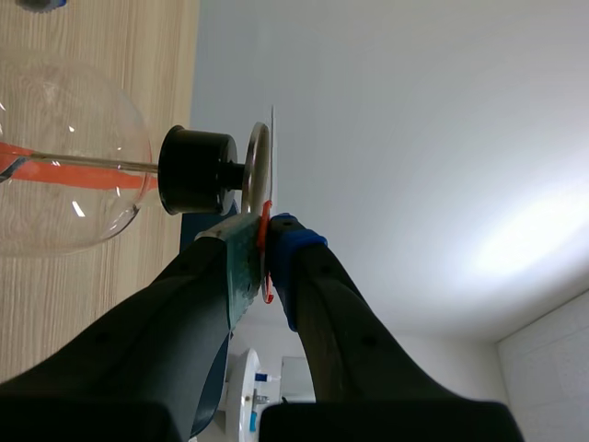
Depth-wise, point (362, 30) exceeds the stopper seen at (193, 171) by 857 mm.
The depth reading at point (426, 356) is 2762 mm.
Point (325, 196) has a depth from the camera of 1586 mm.
